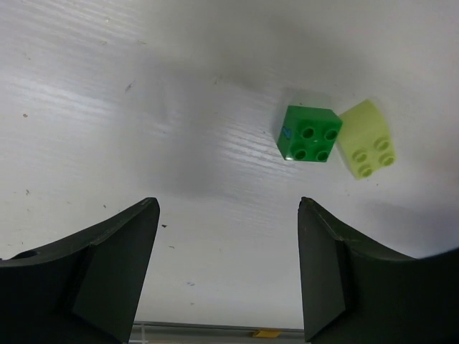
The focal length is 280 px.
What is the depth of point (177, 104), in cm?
17.3
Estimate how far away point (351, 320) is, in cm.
7.5
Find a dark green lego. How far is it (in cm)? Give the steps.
Position in the image: (310, 130)
Edges: (281, 131), (336, 137)
Span in the image = sqrt((336 - 281)^2 + (137 - 131)^2) = 55 px
Real span: about 3.6 cm
Distance from the camera = focal length * real span / span in the image = 280 * 3.6 / 55 = 18.3 cm
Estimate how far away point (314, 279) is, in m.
0.110
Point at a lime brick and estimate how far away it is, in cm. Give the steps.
Position in the image: (363, 137)
Edges: (342, 151), (388, 128)
Span in the image = sqrt((388 - 342)^2 + (151 - 128)^2) = 51 px
Real span: about 3.3 cm
Distance from the camera = focal length * real span / span in the image = 280 * 3.3 / 51 = 18.1 cm
